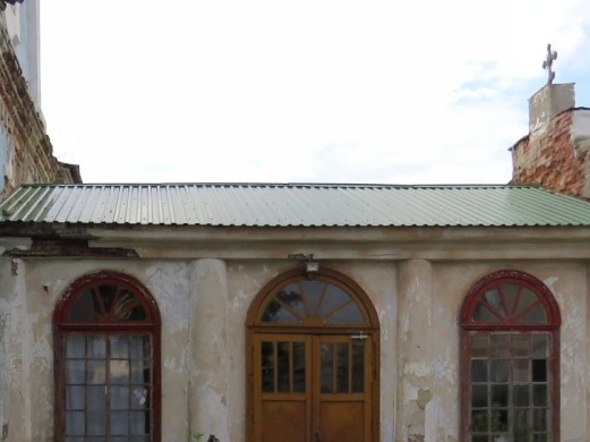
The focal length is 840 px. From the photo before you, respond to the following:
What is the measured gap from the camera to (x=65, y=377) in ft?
28.8

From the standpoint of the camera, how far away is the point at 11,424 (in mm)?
8508

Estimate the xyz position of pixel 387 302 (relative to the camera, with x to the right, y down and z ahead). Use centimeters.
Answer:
(103, 90, 934)

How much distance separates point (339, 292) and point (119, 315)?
2.43 metres

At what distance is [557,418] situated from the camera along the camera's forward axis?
30.7 feet

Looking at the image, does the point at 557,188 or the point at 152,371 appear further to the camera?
the point at 557,188

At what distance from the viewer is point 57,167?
1441cm

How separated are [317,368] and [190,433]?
61.2 inches

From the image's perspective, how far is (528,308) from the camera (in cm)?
948

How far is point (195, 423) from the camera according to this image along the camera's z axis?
8.72 meters

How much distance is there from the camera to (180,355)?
8925 millimetres

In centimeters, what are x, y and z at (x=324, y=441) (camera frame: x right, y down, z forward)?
(32, 242, 908)

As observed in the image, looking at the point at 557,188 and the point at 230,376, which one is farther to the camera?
the point at 557,188

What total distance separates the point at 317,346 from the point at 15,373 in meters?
3.26

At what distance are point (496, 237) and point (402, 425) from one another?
228cm

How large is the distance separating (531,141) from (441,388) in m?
5.01

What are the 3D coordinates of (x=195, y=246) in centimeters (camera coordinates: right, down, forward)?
(-107, 28, 898)

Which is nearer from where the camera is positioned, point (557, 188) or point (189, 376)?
point (189, 376)

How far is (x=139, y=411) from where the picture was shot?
884 centimetres

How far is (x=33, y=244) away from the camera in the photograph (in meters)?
8.74

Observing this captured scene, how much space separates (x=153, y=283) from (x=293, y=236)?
1.60 meters
